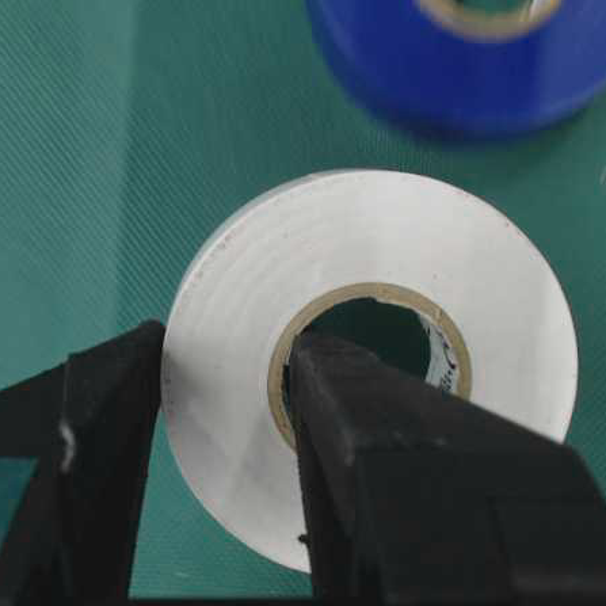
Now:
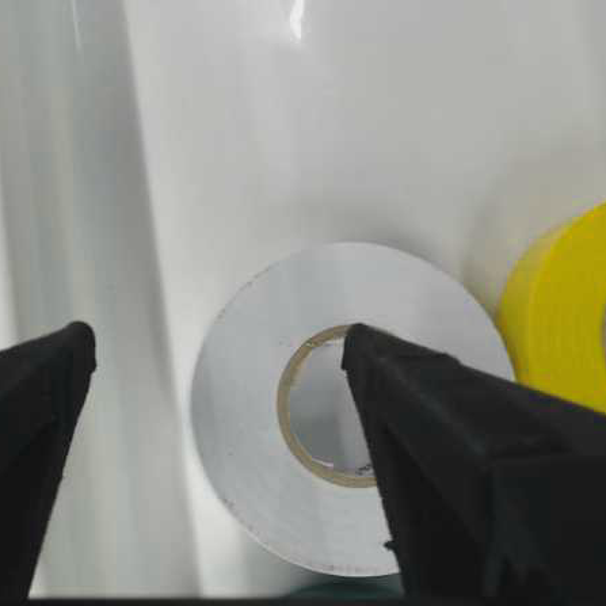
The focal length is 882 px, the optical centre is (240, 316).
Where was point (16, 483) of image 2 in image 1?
on the gripper
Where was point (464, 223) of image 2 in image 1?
out of view
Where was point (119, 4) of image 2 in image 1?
out of view
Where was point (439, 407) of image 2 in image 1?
on the gripper
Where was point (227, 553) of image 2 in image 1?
out of view
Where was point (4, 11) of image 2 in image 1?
out of view
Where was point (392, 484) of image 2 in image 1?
on the gripper
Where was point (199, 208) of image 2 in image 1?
out of view
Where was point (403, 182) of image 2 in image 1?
out of view
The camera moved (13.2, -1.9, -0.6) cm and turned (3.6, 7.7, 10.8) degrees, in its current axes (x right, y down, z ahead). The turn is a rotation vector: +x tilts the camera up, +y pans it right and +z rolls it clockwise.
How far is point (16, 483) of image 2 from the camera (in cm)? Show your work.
Same point in image 1: it moves with the camera, so can't triangulate
Depth by eye: about 12.7 cm
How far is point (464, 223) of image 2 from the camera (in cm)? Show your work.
Same point in image 1: out of view, so can't triangulate
Depth by eye: about 23.3 cm
